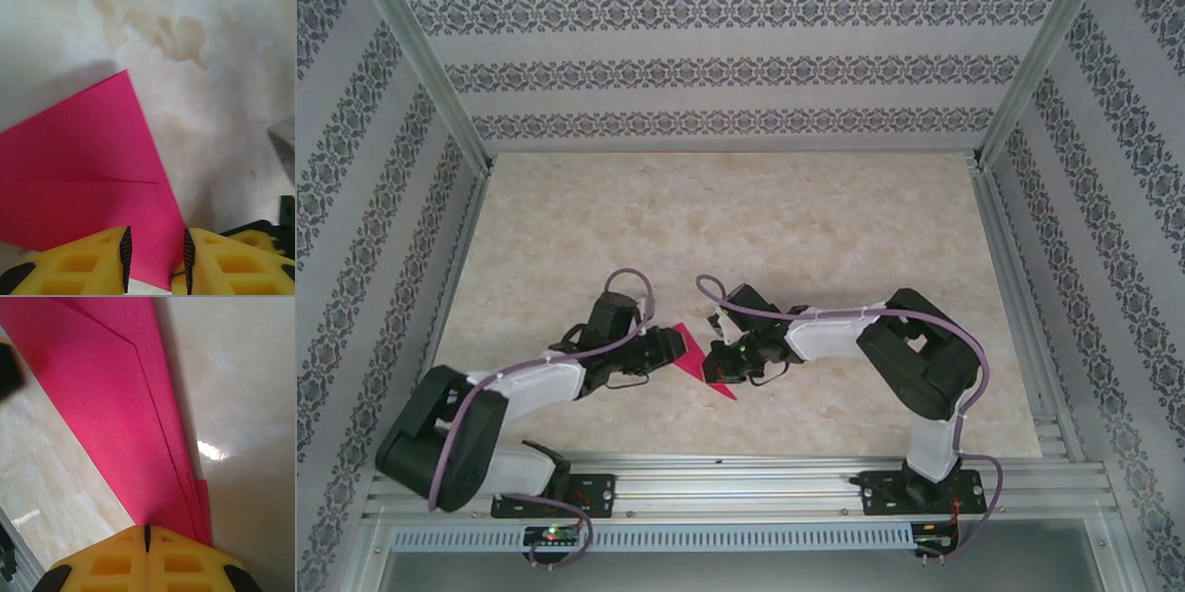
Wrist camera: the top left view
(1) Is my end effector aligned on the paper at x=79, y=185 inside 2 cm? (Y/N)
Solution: N
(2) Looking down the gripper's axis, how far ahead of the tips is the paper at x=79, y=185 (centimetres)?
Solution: Approximately 1.3 cm
